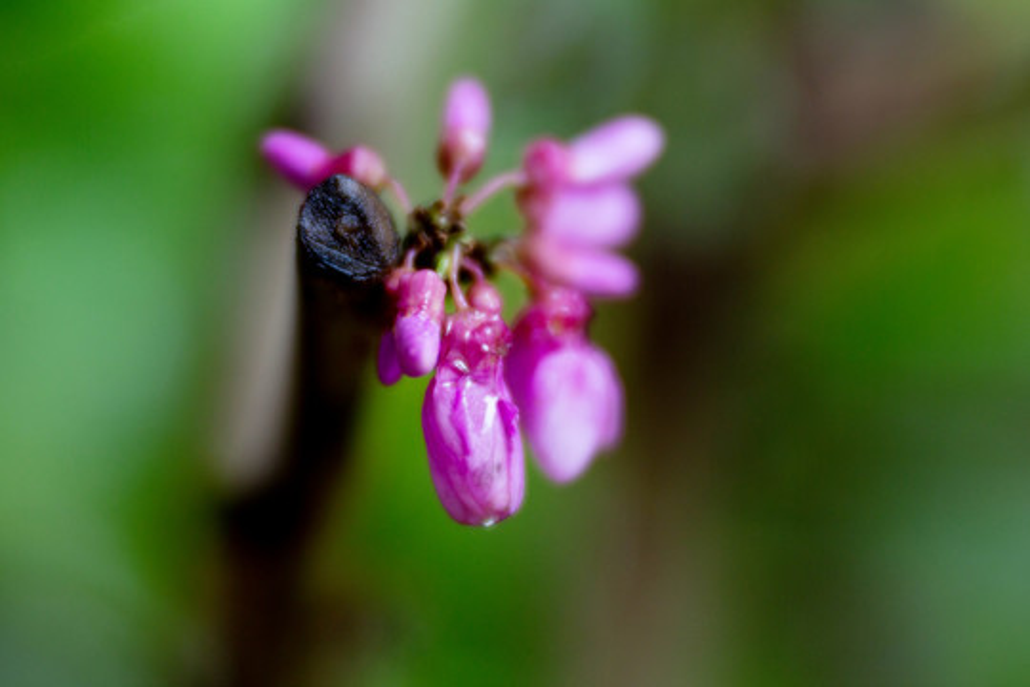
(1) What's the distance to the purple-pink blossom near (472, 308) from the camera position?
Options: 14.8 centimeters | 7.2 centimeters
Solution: 7.2 centimeters
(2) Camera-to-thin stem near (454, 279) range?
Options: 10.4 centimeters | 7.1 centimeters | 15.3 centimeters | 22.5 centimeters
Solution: 7.1 centimeters
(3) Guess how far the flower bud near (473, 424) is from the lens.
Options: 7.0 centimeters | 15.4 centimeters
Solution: 7.0 centimeters
